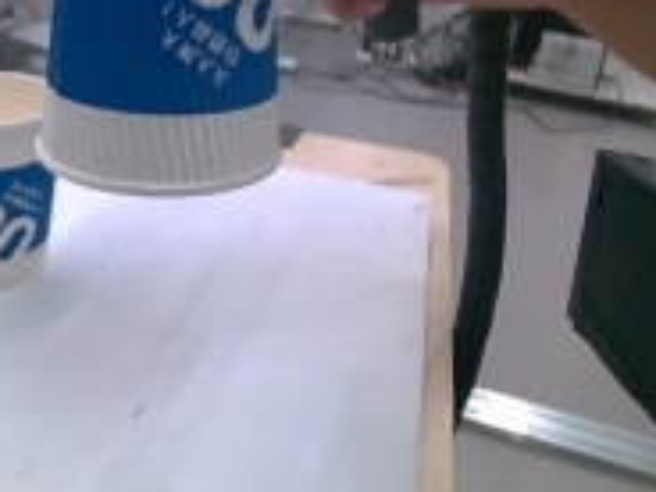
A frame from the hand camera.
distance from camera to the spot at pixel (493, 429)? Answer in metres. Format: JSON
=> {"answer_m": 1.327}
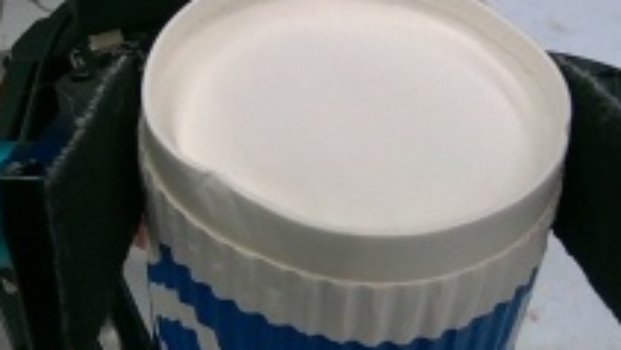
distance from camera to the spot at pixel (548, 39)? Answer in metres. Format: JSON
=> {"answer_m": 0.491}
